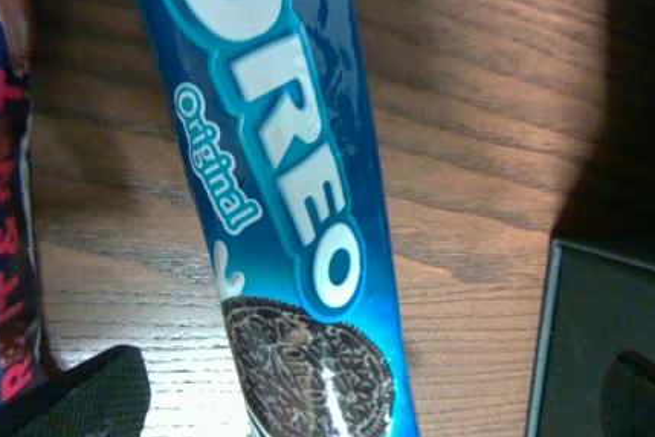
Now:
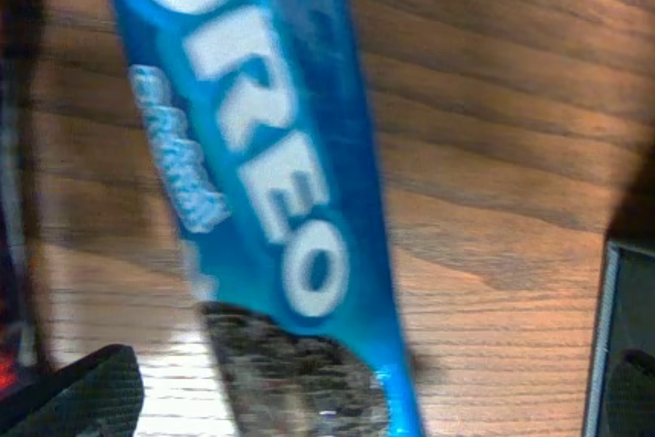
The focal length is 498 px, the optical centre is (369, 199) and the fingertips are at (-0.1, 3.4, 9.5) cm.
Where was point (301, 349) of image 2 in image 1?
[325, 335]
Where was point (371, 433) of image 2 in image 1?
[381, 406]
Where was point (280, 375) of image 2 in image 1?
[305, 359]
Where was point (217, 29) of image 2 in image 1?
[261, 56]
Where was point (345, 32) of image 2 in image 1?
[357, 58]
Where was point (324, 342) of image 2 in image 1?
[345, 328]
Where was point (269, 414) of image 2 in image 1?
[293, 395]
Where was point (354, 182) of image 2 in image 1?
[366, 190]
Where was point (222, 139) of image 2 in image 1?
[264, 152]
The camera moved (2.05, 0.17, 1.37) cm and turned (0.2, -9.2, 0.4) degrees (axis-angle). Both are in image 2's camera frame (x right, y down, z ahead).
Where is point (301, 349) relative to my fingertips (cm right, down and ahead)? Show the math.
In image 1: (325, 335)
Lens distortion: small
Corrected for the turn = (325, 335) rotated by (-0.2, 9.2, -0.4) degrees = (406, 337)
Parallax in x = 406 - 301 = 105 px
Pixels from centre = 406 - 369 = 37 px
Depth = (focal length × move right - pixels from centre × move ahead) / parallax = (498 × 2.05 - 37 × 1.37) / 105 = (1020.9 - 50.69) / 105 = 970.21 / 105 = 9.2 cm
Right of the camera = (x - centre x) × depth / focal length = (301 - 369) × 9.2 / 498 = -1.3 cm
Down from the camera = (y - centre y) × depth / focal length = (349 - 199) × 9.2 / 498 = 2.8 cm
From the fingertips = (right, down, depth) - fingertips = (-1.3, 2.8, 9.2) - (-0.1, 3.4, 9.5) = (-1.2, -0.6, -0.3) cm
Between the fingers? yes
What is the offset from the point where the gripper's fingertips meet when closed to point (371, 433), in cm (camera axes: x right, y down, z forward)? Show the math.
In image 1: (381, 406)
Lens distortion: small
Corrected for the turn = (381, 406) rotated by (-0.2, 9.2, -0.4) degrees = (464, 411)
Parallax in x = 464 - 371 = 93 px
Pixels from centre = 464 - 369 = 95 px
Depth = (focal length × move right - pixels from centre × move ahead) / parallax = (498 × 2.05 - 95 × 1.37) / 93 = (1020.9 - 130.15) / 93 = 890.75 / 93 = 9.6 cm
Right of the camera = (x - centre x) × depth / focal length = (371 - 369) × 9.6 / 498 = 0.0 cm
Down from the camera = (y - centre y) × depth / focal length = (433 - 199) × 9.6 / 498 = 4.5 cm
From the fingertips = (right, down, depth) - fingertips = (0.0, 4.5, 9.6) - (-0.1, 3.4, 9.5) = (0.1, 1.1, 0.1) cm
Between the fingers? maybe
